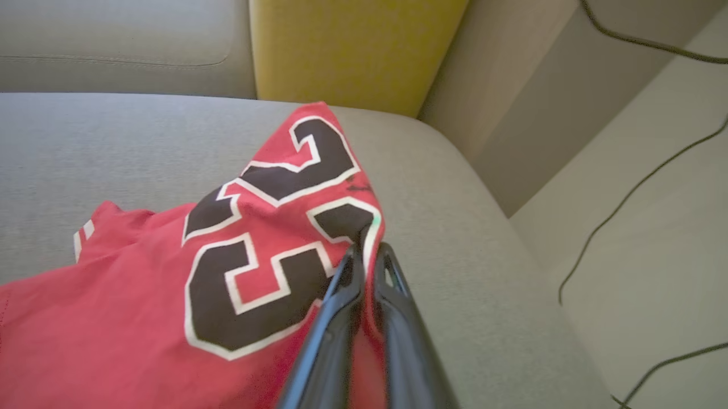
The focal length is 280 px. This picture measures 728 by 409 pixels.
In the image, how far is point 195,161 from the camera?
0.29m

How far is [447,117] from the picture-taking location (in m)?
0.54

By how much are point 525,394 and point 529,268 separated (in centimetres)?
13.4

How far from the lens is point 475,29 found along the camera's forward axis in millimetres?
439

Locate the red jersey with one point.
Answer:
(170,318)

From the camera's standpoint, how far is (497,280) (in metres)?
0.28

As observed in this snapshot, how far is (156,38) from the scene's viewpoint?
0.48 metres

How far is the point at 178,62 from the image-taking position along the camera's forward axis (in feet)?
1.51

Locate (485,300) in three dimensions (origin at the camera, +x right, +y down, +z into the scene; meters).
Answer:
(0.113, 0.068, 0.263)

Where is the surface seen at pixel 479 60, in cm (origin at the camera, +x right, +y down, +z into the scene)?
(18.5, -27.0, 44.5)

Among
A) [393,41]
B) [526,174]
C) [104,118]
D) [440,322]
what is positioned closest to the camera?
[440,322]

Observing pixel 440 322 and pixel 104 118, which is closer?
pixel 440 322

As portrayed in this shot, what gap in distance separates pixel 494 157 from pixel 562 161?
16.7 cm

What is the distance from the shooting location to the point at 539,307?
0.28m

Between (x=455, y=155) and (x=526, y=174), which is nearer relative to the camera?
(x=455, y=155)

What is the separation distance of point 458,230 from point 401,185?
0.282ft

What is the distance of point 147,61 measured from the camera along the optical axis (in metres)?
0.44

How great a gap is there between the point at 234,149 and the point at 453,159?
0.978ft
